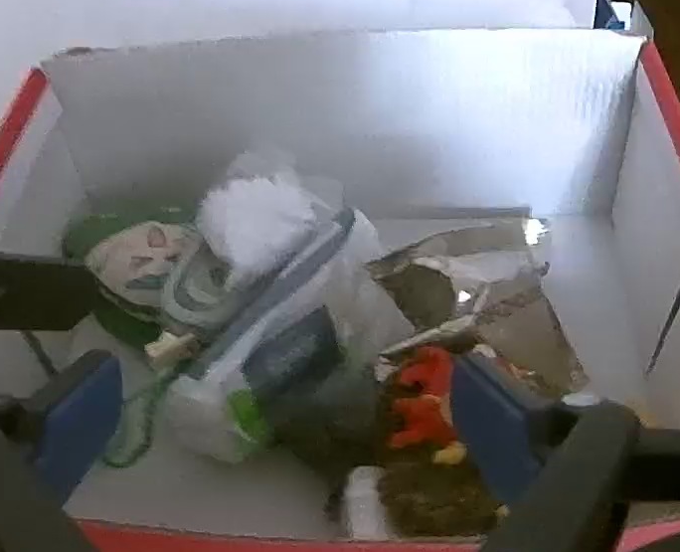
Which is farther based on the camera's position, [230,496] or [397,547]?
[230,496]

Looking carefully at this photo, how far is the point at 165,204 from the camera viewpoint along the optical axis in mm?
375

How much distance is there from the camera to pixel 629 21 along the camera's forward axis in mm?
1436

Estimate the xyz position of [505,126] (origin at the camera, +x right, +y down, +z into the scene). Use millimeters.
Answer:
(77, -68, 333)

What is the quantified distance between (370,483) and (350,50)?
178 millimetres

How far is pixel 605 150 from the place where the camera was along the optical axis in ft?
1.105

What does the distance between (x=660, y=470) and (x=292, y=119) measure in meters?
0.273

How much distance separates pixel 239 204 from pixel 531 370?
13.5 cm

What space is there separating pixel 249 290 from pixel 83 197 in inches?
5.08

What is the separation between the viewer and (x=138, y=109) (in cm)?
33.1

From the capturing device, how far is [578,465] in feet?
0.266

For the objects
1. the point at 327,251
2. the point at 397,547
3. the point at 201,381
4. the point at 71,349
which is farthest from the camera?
the point at 71,349

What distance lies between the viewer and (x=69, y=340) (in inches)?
13.23

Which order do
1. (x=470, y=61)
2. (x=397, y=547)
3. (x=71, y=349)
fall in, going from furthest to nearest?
(x=71, y=349) → (x=470, y=61) → (x=397, y=547)

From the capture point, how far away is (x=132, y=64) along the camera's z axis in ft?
1.029

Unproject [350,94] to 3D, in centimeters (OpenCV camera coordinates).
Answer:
(0.5, -8.0, 32.4)

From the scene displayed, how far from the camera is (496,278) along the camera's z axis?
29.2 cm

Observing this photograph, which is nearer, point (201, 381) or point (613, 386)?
point (201, 381)

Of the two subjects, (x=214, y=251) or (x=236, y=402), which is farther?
(x=214, y=251)

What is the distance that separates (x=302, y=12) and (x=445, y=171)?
236 mm

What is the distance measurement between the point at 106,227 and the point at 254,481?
13.6 centimetres

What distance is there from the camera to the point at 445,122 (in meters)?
0.333

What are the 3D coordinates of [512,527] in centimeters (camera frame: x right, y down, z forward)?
(1.7, 2.5, 7.0)
